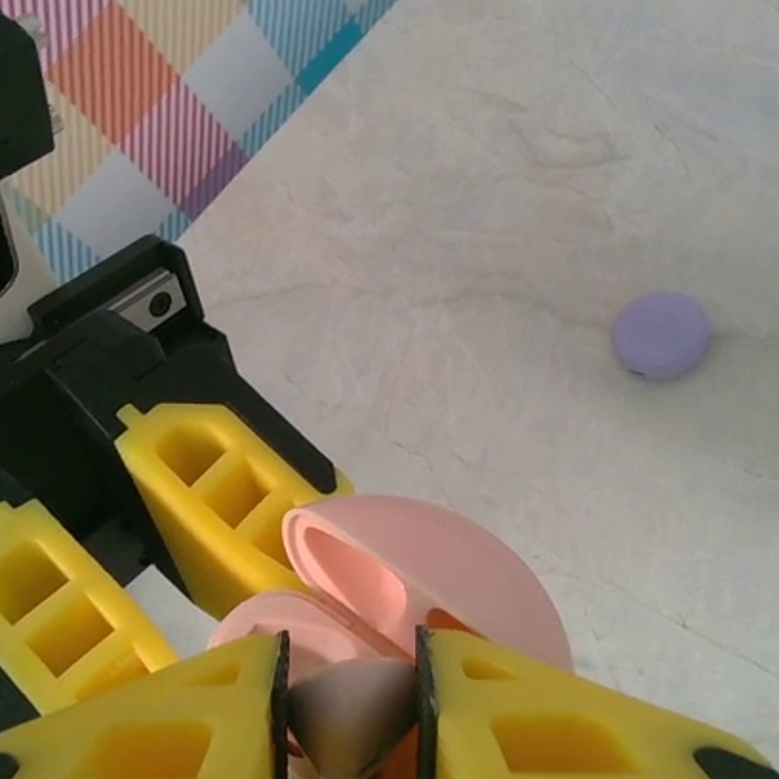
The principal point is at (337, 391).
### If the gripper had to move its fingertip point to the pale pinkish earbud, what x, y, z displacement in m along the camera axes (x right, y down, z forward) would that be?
(0.001, 0.003, -0.009)

